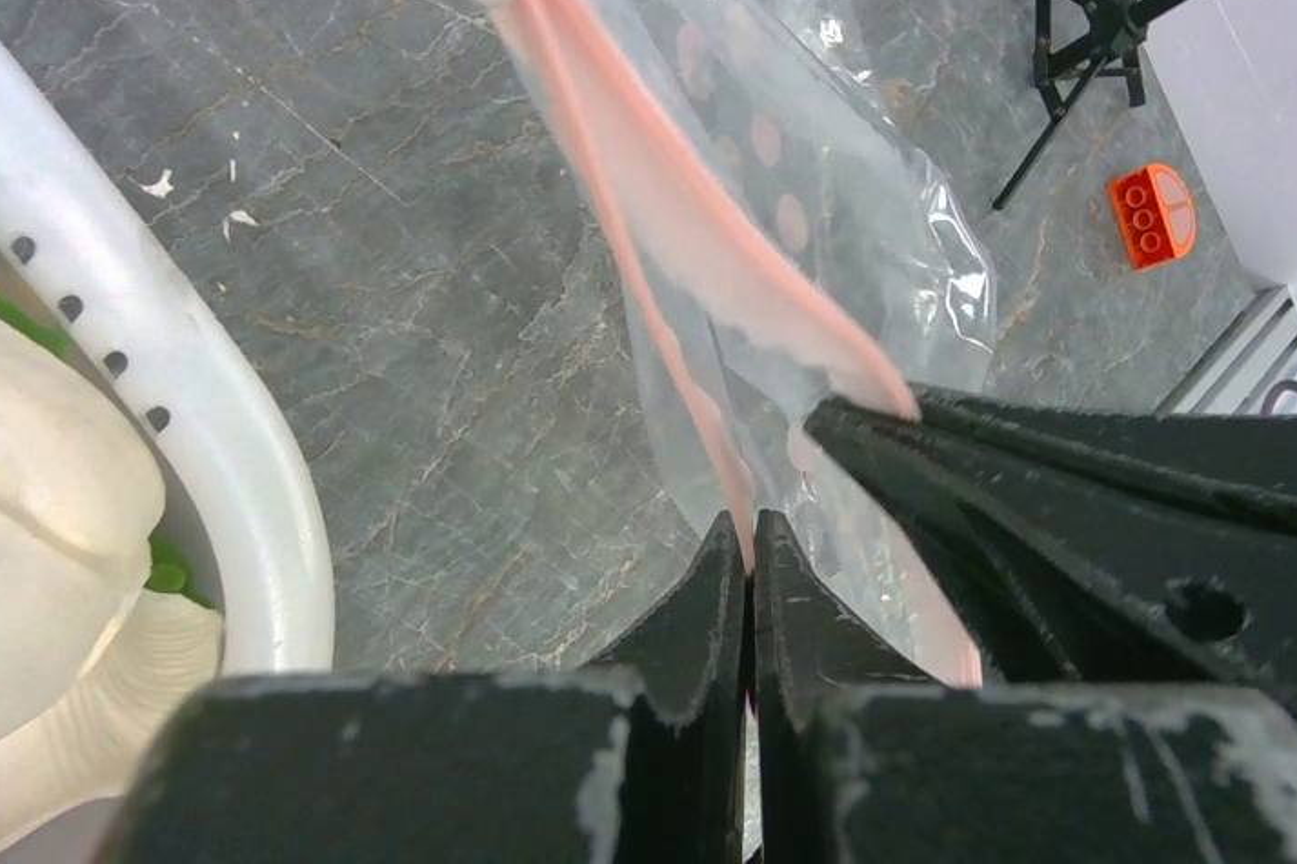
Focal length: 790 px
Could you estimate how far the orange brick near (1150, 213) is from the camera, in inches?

20.5 inches

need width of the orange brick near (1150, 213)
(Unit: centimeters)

4.8 centimeters

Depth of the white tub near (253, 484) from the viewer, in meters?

0.147 meters

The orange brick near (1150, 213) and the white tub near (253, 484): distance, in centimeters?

53.9 centimeters

